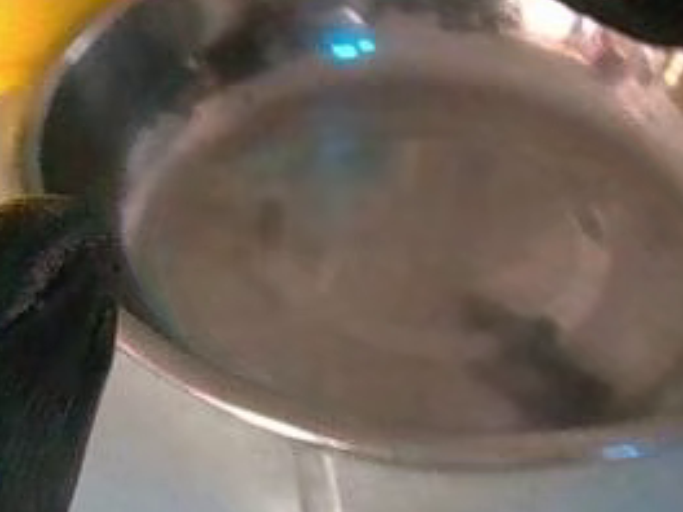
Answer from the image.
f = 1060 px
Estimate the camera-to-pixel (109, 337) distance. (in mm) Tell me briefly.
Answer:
From where the picture was taken, pixel (109, 337) is about 98 mm away.
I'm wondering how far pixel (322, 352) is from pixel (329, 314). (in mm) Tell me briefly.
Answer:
The estimated distance from pixel (322, 352) to pixel (329, 314) is 10 mm.
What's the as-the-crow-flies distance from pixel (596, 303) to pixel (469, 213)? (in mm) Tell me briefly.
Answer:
Pixel (469, 213) lies at a distance from pixel (596, 303) of about 35 mm.
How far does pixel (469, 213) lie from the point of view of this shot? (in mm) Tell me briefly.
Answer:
The estimated depth of pixel (469, 213) from the camera is 225 mm.
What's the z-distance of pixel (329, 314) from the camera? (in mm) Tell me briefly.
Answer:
Seen from the camera, pixel (329, 314) lies at a depth of 201 mm.
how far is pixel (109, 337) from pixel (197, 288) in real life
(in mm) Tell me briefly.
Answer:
The real-world distance between pixel (197, 288) and pixel (109, 337) is approximately 107 mm.
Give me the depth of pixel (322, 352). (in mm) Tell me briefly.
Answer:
From the lens, pixel (322, 352) is about 194 mm away.
